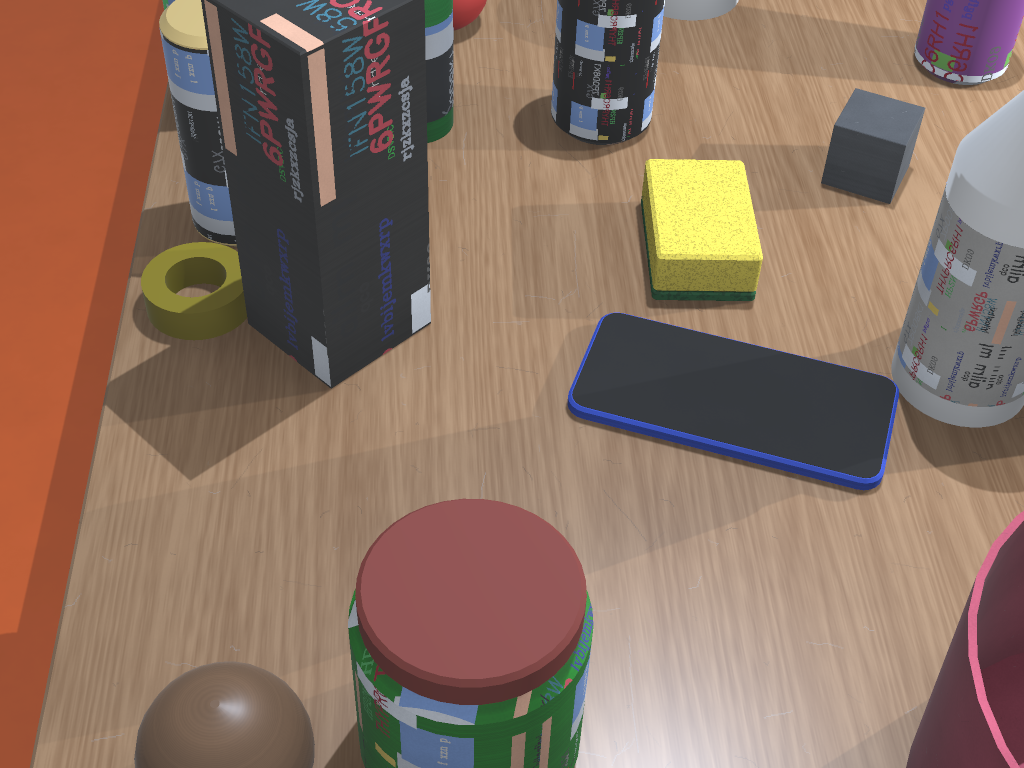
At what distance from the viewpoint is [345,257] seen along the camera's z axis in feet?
2.195

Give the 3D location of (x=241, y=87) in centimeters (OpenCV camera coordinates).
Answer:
(-11.9, -13.1, 62.5)

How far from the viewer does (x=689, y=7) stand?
37.94 inches

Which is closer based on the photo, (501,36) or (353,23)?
(353,23)

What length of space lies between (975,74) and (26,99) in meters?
1.476

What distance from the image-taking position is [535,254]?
2.608 ft

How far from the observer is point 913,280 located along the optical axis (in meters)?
0.788

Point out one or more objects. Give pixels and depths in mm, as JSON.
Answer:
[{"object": "cube", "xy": [872, 145], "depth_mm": 814}, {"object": "jar", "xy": [470, 641], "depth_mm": 489}]

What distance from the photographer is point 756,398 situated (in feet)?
2.328

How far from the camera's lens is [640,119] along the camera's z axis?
85.9 centimetres

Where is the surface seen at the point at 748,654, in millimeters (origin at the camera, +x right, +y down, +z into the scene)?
(102, 117, 613)

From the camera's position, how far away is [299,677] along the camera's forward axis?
599 millimetres

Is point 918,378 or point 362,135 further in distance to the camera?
point 918,378

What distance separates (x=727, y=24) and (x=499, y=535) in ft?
1.837

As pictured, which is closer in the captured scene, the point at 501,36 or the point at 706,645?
the point at 706,645

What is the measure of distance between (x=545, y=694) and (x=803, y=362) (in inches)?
11.64

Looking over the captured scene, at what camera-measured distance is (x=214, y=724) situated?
509mm

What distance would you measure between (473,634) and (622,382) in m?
0.250
